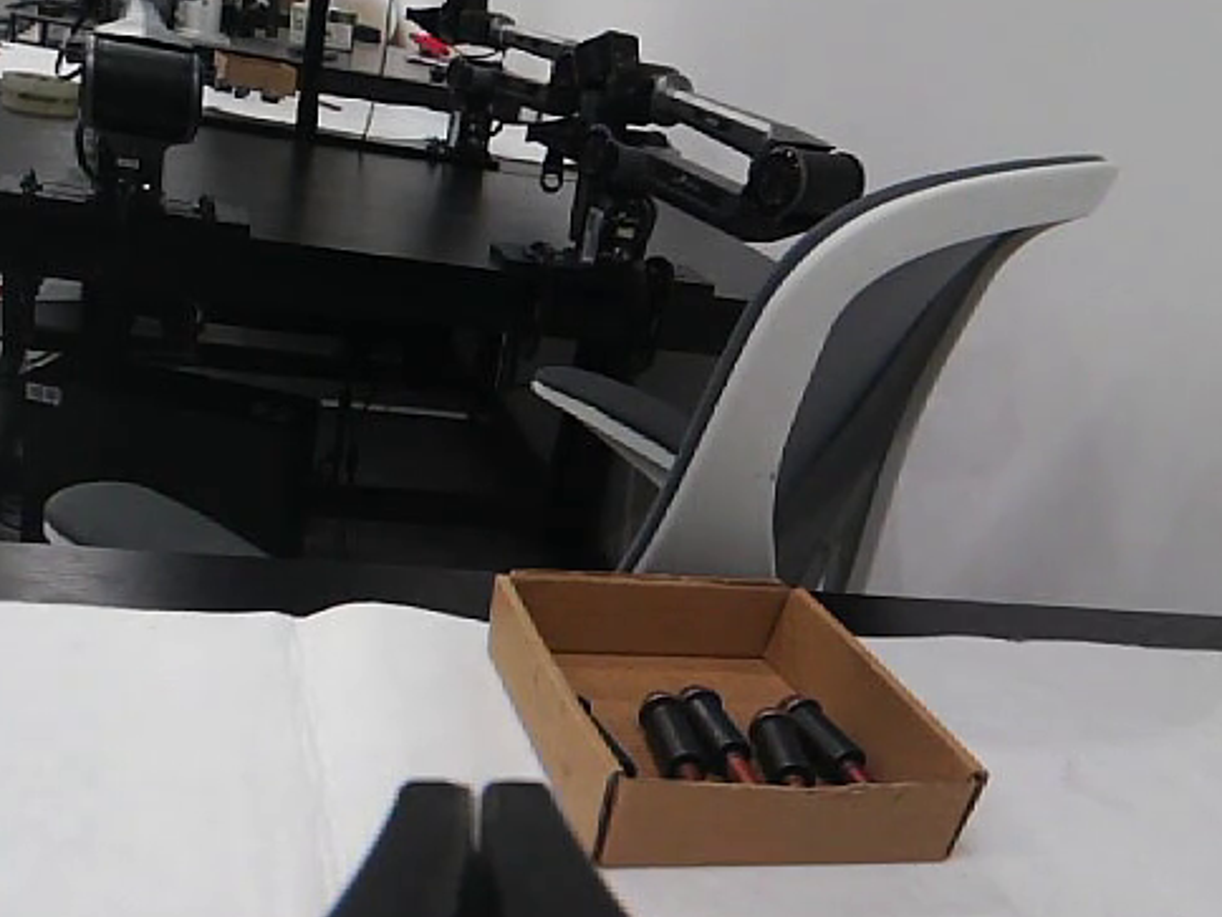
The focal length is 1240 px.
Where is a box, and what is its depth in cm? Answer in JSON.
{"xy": [609, 640], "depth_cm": 58.6}
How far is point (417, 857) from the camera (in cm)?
9.7
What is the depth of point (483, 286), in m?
1.30
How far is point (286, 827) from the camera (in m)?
0.43
